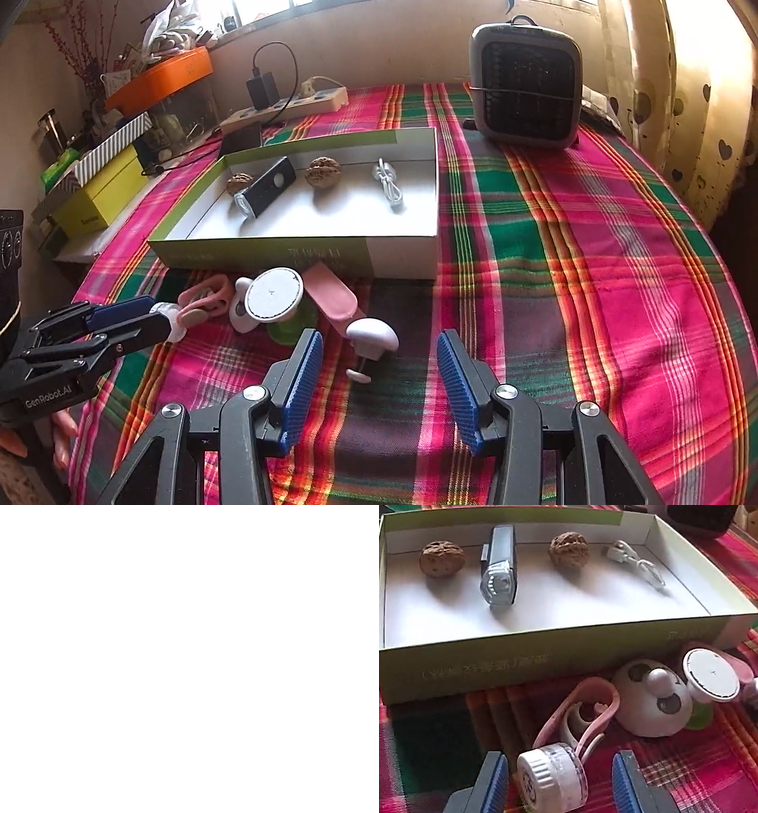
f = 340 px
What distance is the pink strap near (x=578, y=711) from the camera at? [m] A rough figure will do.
0.15 m
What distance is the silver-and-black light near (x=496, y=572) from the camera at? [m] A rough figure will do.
0.19 m
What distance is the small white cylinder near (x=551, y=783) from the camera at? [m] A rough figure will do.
0.11 m
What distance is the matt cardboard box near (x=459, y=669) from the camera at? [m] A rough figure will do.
0.15 m
